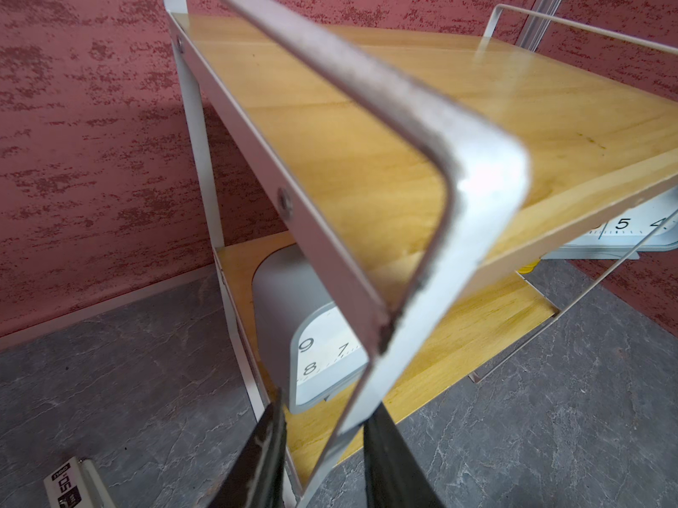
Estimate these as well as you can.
What's the approach distance from the fingertips to the clock at column 311, row 352? Use centimeters. Format: JSON
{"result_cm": 5.0}
Sighting down the gripper, is the clock at column 311, row 352 within 1.5 centimetres of that line? Format: JSON
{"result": false}
